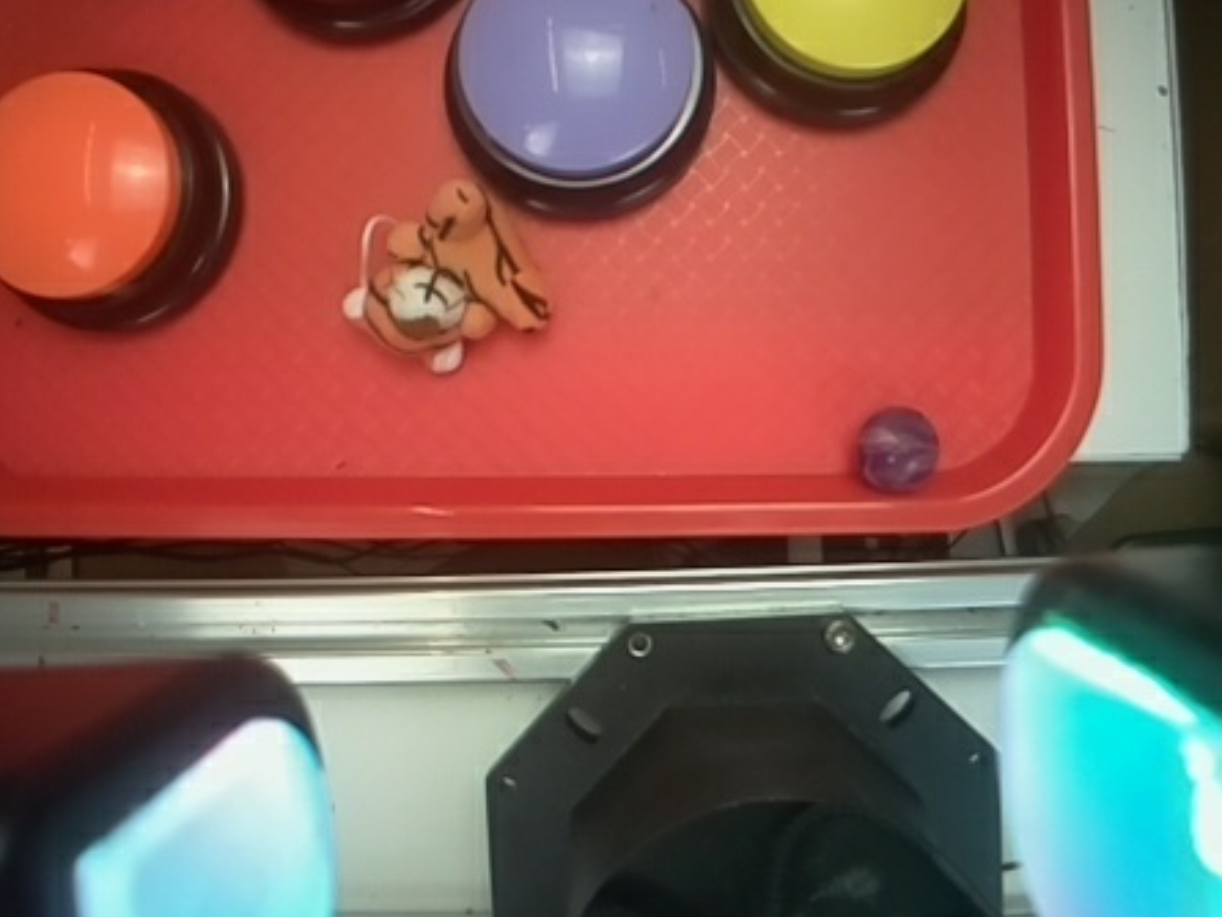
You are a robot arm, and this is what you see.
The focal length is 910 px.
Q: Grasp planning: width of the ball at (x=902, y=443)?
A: It measures about 2.4 cm.
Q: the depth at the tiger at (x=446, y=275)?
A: Maybe 26.5 cm.
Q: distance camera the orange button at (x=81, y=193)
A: The depth is 25.8 cm.
